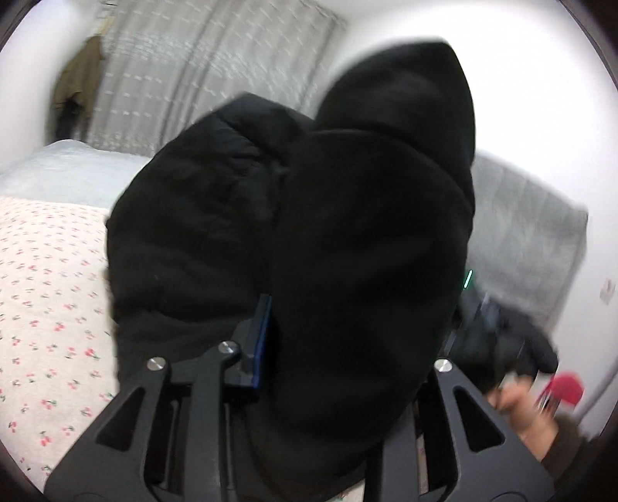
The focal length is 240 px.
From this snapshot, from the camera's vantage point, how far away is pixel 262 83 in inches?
77.81

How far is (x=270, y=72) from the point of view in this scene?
1940 millimetres

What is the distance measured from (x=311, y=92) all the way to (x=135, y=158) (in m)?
2.052

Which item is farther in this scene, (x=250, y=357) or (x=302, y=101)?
(x=302, y=101)

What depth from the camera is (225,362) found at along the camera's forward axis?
0.070 m

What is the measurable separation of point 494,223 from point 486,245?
10.6 centimetres

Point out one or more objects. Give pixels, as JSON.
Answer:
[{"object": "cherry-print bedsheet", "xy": [46, 293]}, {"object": "bulky black padded garment", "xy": [347, 239]}]

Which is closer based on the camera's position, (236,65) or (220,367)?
(220,367)

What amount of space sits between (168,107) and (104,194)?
5.559 ft

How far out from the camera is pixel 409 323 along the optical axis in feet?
0.203

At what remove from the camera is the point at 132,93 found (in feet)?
4.544

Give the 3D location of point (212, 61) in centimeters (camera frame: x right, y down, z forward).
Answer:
(-82.6, -173.1, 160.1)

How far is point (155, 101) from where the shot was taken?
5.092 feet

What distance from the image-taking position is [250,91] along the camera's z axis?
1972mm

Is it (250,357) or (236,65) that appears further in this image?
(236,65)

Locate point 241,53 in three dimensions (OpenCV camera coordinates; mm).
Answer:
(-571, -1878, 1690)

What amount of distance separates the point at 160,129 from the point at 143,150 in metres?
0.253

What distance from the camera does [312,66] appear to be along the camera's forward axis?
6.879 ft
